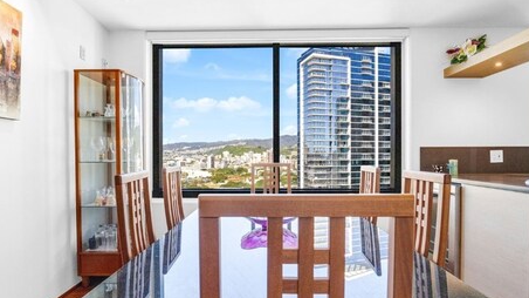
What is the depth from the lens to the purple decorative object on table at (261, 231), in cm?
166.8
